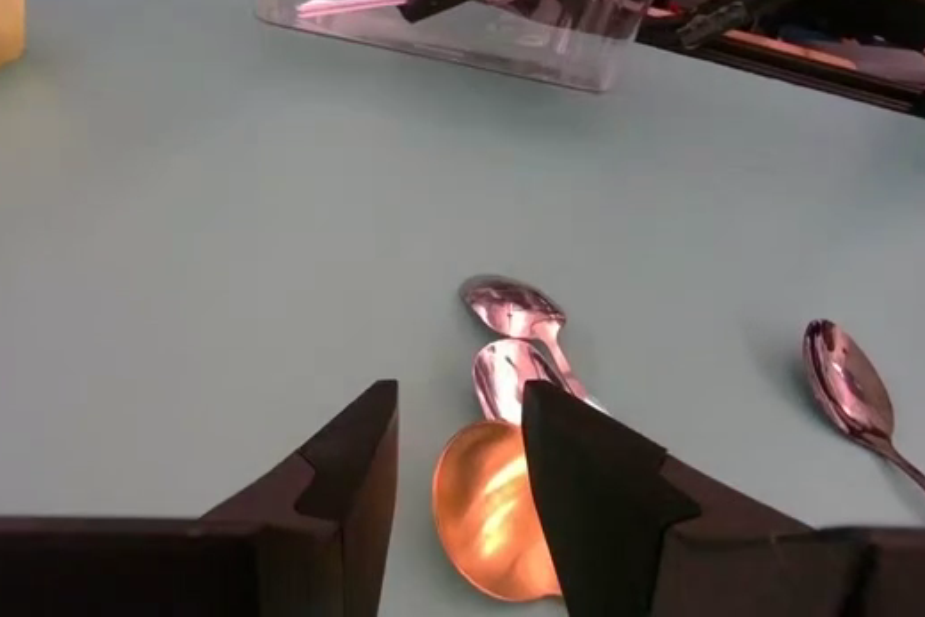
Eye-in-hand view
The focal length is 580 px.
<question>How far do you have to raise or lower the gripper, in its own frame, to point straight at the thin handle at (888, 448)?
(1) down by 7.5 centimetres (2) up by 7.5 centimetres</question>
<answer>1</answer>
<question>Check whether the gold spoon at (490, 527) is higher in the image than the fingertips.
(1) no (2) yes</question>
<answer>1</answer>
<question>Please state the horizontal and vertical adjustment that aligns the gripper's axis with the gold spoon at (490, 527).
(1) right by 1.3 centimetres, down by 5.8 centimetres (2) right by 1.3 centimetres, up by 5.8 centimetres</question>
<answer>1</answer>
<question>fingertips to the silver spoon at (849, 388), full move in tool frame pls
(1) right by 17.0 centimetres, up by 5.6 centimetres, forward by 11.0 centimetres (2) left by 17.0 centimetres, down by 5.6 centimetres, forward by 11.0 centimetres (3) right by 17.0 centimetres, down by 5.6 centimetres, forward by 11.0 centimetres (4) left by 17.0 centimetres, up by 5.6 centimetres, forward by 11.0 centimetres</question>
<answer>3</answer>
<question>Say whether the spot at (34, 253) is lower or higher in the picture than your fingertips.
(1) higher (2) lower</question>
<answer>1</answer>
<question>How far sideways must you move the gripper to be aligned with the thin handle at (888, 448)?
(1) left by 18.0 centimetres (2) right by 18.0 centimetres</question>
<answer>2</answer>
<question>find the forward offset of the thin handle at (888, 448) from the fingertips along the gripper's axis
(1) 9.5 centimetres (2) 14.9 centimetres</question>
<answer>1</answer>
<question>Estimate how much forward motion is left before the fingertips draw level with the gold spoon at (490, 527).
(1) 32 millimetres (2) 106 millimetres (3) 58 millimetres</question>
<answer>1</answer>
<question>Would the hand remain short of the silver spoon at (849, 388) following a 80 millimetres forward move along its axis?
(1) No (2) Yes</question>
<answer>2</answer>
